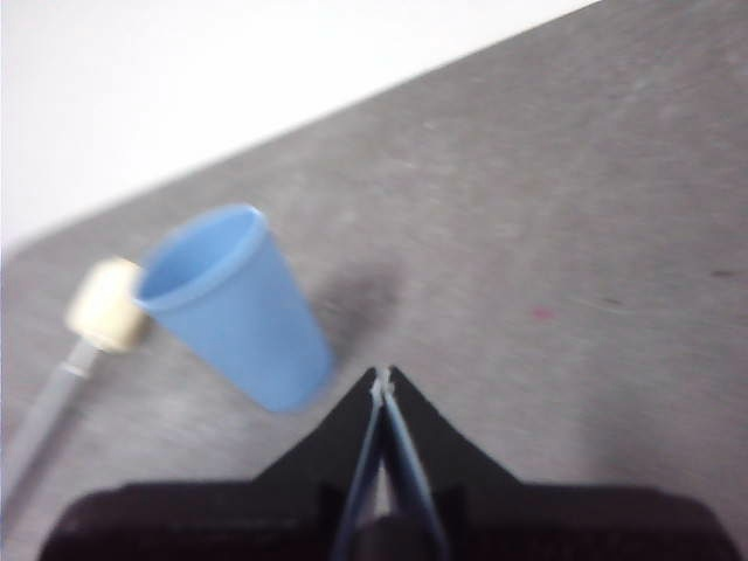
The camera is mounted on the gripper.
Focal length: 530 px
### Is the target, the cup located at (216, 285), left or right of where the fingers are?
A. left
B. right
A. left

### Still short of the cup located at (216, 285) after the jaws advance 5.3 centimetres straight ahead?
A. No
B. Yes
B. Yes

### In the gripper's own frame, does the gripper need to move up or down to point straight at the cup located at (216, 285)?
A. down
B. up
A. down

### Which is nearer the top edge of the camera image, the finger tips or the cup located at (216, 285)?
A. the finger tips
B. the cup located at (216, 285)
B. the cup located at (216, 285)

